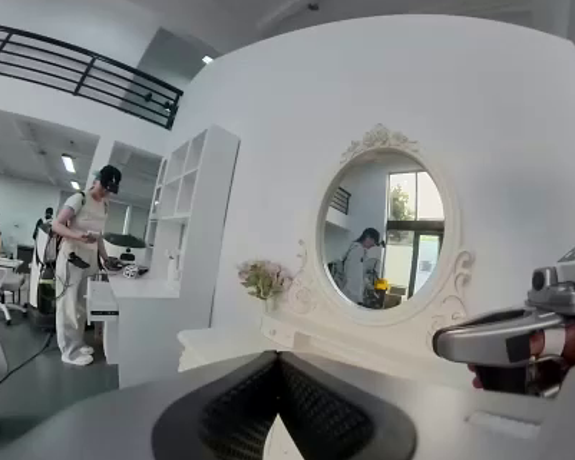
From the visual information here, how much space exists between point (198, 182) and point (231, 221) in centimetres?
32.0

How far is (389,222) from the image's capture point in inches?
28.54

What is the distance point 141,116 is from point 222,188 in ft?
8.624

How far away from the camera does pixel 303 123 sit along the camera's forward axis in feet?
3.605

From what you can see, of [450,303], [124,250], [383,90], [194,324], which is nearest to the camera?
[450,303]

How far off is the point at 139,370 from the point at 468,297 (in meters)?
1.567

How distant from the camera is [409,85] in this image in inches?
29.27

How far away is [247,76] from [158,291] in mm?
1868

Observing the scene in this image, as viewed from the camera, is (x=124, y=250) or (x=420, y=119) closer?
(x=420, y=119)

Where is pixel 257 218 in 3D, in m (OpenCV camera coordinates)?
(-0.166, -0.065, 1.194)

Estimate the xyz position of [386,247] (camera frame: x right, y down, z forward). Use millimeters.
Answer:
(342, 55, 715)

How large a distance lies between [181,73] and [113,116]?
160.0 centimetres

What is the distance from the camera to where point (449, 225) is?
566 mm

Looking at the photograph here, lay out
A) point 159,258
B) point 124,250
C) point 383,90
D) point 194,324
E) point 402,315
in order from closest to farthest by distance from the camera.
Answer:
1. point 402,315
2. point 383,90
3. point 194,324
4. point 159,258
5. point 124,250

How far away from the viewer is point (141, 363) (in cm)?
95.4

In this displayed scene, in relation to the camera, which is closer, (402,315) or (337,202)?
(402,315)

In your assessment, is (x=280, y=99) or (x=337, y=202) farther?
(x=280, y=99)

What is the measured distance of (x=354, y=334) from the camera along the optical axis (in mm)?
686

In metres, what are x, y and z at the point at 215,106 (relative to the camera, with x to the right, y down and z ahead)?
(-0.703, -1.260, 1.995)

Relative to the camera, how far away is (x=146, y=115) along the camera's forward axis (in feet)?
9.421

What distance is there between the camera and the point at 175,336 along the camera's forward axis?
1132mm

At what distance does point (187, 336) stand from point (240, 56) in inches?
101.73

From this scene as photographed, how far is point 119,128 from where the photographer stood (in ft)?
8.074
